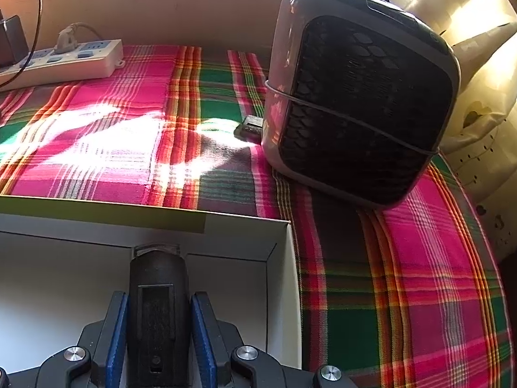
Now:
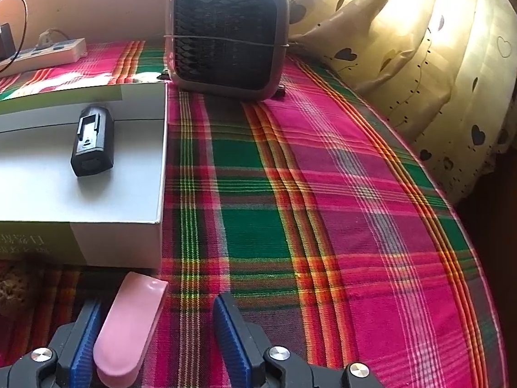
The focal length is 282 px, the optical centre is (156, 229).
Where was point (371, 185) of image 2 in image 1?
[464, 357]
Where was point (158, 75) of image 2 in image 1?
[234, 128]
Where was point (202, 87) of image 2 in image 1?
[312, 183]
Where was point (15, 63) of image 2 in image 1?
[26, 73]
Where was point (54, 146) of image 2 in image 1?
[85, 305]
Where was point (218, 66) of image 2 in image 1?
[347, 163]
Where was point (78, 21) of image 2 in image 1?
[112, 12]
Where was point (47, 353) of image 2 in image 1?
on the gripper
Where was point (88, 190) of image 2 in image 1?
out of view
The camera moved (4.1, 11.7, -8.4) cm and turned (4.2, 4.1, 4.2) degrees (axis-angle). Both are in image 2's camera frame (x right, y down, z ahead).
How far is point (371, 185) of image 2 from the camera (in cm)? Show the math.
Match in image 1: (464, 357)
Lens distortion: too large to triangulate
Depth by eye ≈ 17.9 cm
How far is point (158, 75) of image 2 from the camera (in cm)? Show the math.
Match in image 1: (234, 128)
Lens distortion: too large to triangulate
Depth by eye ≈ 30.6 cm
